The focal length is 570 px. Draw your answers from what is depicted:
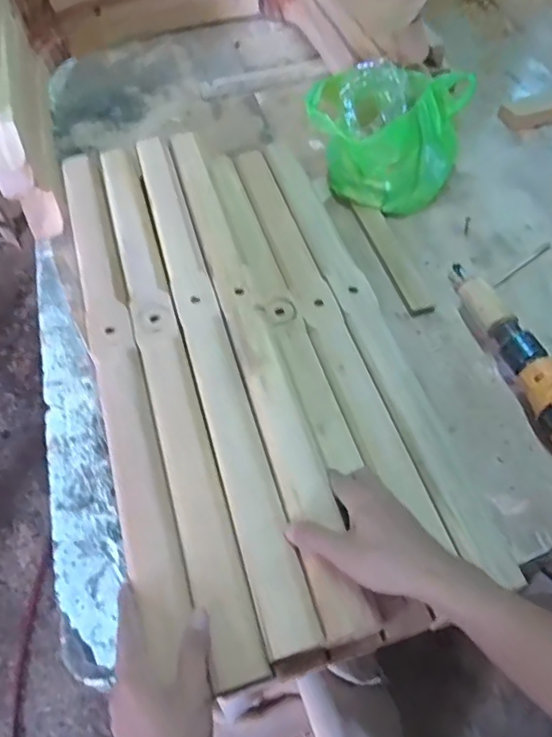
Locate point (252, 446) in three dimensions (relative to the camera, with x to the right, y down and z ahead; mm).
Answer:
(-21, 71, 521)

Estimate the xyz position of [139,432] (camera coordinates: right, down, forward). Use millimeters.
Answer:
(-128, 60, 534)

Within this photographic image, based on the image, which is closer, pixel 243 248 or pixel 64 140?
pixel 243 248

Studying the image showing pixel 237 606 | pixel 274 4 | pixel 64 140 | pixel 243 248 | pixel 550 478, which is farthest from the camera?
pixel 274 4

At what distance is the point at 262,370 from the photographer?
56.4cm

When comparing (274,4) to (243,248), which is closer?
(243,248)

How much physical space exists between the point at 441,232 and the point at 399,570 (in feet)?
1.688

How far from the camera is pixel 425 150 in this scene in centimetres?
75.5

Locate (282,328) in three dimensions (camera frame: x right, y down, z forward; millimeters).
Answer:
(8, -45, 645)

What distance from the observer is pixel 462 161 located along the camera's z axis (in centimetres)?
82.8

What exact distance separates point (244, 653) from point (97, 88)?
97.3 cm

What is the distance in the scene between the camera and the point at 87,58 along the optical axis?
3.484 feet

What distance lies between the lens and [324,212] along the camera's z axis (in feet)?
2.492

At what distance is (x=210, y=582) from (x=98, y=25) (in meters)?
1.056

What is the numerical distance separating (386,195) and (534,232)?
204 mm

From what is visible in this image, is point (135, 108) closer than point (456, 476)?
No

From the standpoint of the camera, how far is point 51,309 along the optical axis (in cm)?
73.9

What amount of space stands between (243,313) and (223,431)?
137 millimetres

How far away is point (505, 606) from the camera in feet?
1.271

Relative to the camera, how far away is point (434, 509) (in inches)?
20.87

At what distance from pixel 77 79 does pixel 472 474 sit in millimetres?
953

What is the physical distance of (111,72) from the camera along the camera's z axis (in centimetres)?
104.5

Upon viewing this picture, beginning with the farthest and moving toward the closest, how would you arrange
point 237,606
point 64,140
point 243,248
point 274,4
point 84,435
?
1. point 274,4
2. point 64,140
3. point 243,248
4. point 84,435
5. point 237,606
